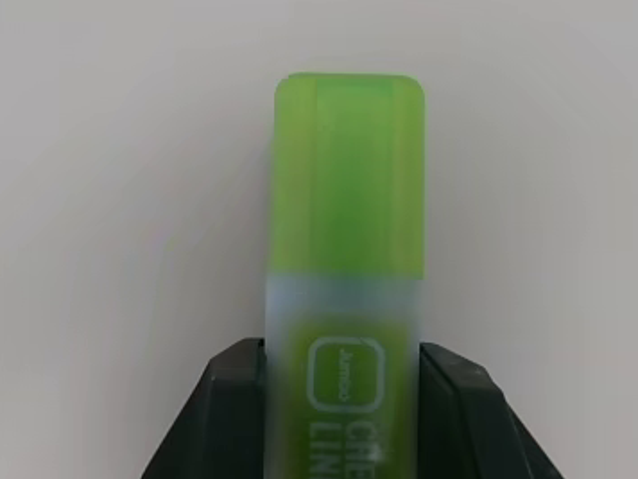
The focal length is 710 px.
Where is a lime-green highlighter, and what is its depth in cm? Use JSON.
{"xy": [346, 252], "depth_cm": 10.5}
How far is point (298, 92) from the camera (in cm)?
10.7
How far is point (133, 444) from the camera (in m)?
0.149
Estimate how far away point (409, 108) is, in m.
0.105
